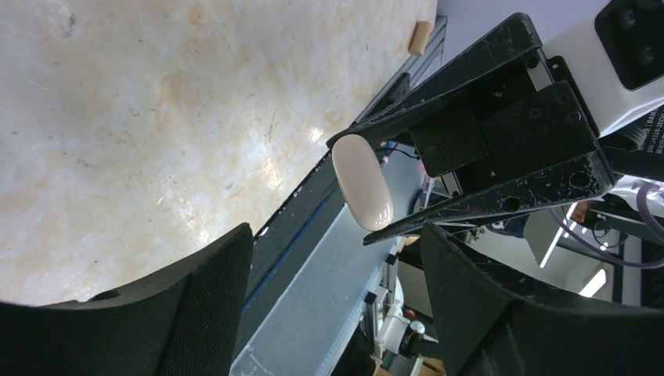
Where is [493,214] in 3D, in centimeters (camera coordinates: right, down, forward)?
(8.4, 1.4, 18.2)

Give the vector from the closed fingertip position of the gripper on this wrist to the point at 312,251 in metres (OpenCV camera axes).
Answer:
(-0.035, 0.069, 0.324)

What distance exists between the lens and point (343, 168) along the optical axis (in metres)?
0.17

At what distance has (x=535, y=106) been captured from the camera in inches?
7.25

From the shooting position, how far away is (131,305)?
61 mm

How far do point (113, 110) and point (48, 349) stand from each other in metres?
0.18

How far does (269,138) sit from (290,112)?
0.119 ft

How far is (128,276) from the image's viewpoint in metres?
0.23

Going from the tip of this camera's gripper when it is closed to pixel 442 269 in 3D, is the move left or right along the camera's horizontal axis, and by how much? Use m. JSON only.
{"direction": "right", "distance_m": 0.037}

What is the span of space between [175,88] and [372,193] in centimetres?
14.8

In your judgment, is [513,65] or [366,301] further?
[366,301]

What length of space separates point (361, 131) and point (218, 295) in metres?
0.12

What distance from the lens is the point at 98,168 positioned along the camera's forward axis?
191mm

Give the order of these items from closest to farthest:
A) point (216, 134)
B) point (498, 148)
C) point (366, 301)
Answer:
point (498, 148) → point (216, 134) → point (366, 301)

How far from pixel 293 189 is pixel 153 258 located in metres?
0.17

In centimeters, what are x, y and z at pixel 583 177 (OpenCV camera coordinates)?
(12.0, -0.5, 16.3)

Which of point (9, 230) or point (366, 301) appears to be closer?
point (9, 230)

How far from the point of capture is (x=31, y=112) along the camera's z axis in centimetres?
15.7

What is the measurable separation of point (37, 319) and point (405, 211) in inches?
36.27

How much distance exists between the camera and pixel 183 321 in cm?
7.9

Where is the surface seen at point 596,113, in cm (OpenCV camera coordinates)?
(13.5, -3.9, 17.4)

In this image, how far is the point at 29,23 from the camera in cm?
14.6

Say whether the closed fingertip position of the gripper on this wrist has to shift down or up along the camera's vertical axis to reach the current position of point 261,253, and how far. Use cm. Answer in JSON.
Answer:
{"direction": "down", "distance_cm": 5.2}

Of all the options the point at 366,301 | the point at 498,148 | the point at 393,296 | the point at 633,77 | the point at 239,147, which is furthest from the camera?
the point at 393,296

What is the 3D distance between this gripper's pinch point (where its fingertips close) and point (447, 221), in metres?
0.07

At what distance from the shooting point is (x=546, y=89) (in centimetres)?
17.9

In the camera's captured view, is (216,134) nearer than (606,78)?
No
